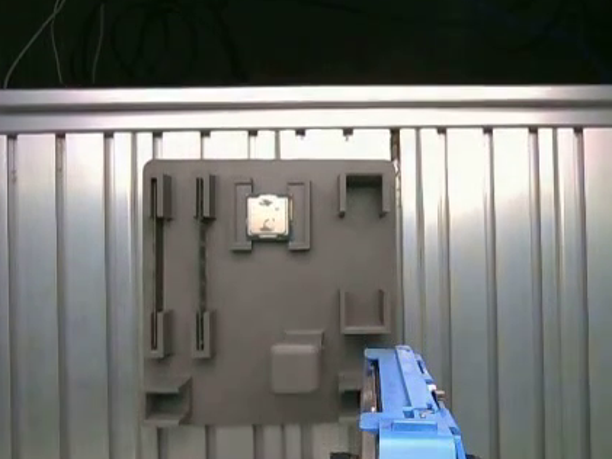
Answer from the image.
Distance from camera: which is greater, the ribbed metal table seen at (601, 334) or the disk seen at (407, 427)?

The ribbed metal table.

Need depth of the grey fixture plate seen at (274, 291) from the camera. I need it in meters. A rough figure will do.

0.47 meters.

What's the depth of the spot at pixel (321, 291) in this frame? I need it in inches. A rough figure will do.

19 inches.

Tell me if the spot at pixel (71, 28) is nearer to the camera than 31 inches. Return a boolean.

False

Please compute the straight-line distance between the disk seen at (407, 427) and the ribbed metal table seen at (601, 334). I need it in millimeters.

405 millimeters.

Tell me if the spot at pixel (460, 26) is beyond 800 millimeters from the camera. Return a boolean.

True

